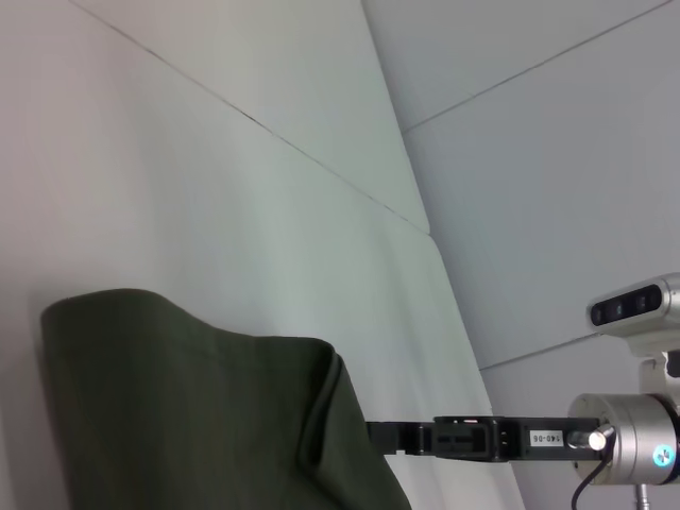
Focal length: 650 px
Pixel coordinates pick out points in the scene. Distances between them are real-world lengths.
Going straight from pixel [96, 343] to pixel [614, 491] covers 727 millimeters.
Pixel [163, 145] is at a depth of 391 millimeters.
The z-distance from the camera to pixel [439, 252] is 914 millimeters.
